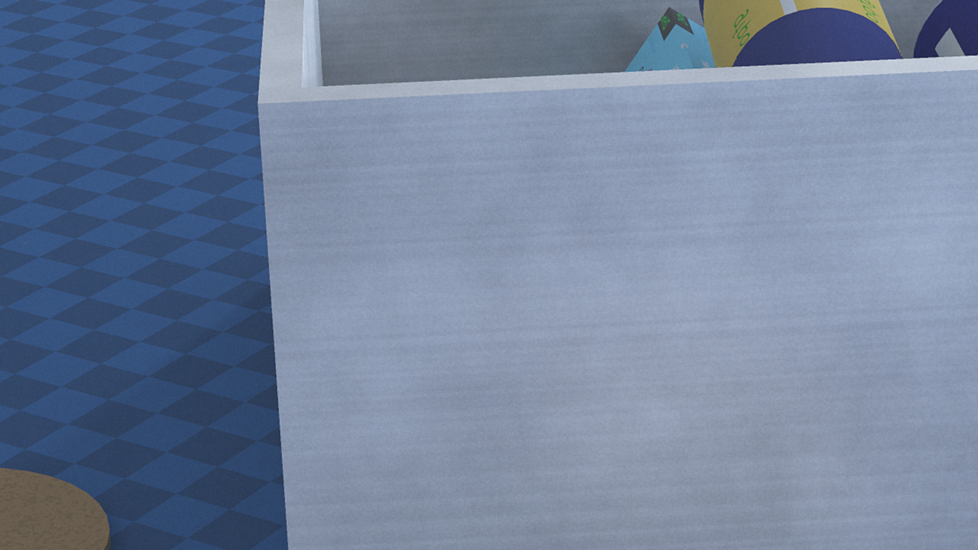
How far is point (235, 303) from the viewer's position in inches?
39.25

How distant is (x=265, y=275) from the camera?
40.20 inches

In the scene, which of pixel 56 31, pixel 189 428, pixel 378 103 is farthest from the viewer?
pixel 56 31

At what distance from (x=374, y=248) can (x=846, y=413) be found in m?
0.14

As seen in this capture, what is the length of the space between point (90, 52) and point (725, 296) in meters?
0.62

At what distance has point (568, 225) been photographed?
27.98 inches

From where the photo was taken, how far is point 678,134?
702 mm

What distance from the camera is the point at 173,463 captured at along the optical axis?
87.8cm

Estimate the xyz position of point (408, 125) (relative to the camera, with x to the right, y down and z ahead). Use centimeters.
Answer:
(-2.1, -3.9, 69.7)

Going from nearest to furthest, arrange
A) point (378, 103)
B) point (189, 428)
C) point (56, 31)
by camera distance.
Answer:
point (378, 103) → point (189, 428) → point (56, 31)

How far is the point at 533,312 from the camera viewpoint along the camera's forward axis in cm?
72.0

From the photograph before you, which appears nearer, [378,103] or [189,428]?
[378,103]

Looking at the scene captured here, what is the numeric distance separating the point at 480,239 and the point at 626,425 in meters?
0.07

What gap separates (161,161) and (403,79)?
0.18 m

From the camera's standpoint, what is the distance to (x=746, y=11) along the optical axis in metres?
0.84

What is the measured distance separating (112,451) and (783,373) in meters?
0.26

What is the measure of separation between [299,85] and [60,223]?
15.49 inches

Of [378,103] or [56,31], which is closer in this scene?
[378,103]

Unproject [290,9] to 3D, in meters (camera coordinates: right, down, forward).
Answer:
(-0.057, -0.077, 0.766)

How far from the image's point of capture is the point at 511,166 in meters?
0.70

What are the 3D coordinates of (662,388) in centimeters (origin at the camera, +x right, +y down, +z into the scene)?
(4.8, 3.1, 73.1)

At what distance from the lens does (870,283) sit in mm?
722
